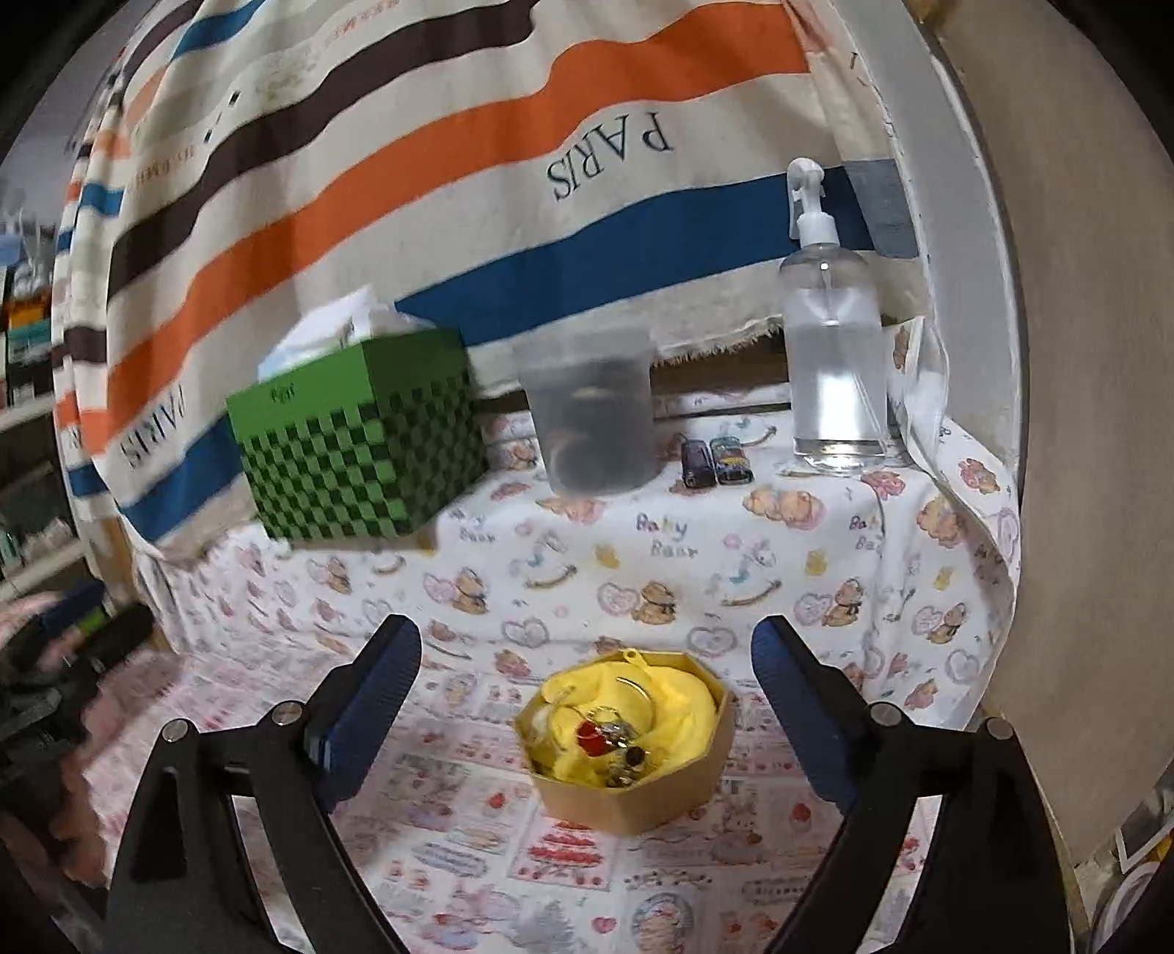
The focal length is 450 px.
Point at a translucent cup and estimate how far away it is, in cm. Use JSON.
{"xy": [591, 412], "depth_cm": 27.7}
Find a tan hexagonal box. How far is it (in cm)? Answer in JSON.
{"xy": [632, 789], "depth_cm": 17.8}
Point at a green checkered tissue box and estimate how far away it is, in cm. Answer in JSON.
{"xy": [360, 441], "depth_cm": 26.7}
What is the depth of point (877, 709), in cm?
6.5
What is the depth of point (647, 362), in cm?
28.2
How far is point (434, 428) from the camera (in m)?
0.32
